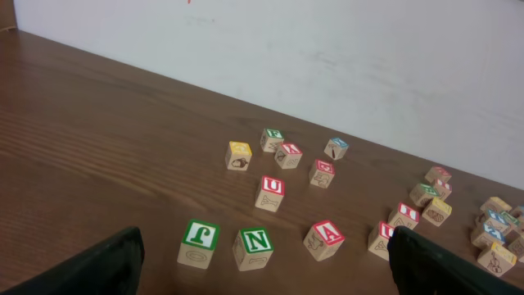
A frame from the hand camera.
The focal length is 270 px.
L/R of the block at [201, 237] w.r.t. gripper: Left
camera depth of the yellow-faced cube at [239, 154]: 38.6 cm
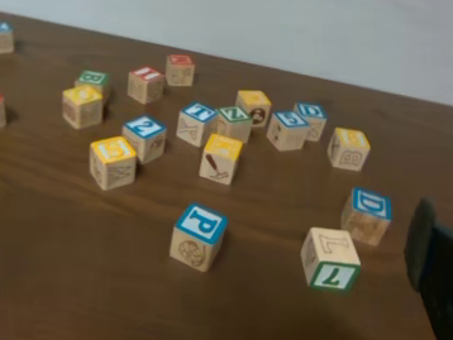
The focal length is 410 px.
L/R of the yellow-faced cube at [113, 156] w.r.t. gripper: Left
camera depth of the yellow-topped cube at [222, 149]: 36.9 cm
